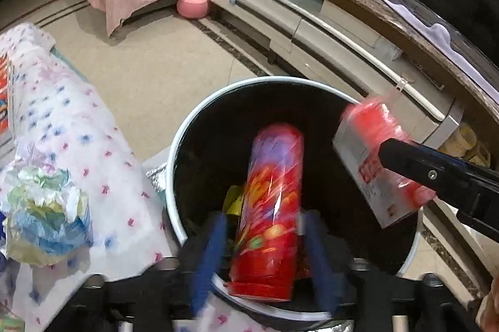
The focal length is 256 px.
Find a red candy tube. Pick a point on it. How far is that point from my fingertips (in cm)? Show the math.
Where the fingertips would meet: pixel (260, 218), depth ≈ 13.1 cm
Red candy tube: pixel (268, 212), depth ≈ 10.1 cm
Ahead = object depth - fingertip depth = 10.1 - 13.1 = -3.0 cm
Right of the fingertips ≈ 0.3 cm
Down from the fingertips ≈ -1.1 cm
Total distance = sqrt(ahead^2 + right^2 + down^2) = sqrt((-3.0)^2 + 0.3^2 + (-1.1)^2) = 3.2 cm
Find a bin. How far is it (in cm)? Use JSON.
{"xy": [191, 146], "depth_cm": 18.6}
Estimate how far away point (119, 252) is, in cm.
14.7
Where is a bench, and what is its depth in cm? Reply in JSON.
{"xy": [80, 146], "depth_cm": 18.1}
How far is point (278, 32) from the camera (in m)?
0.914
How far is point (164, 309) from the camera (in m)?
0.056
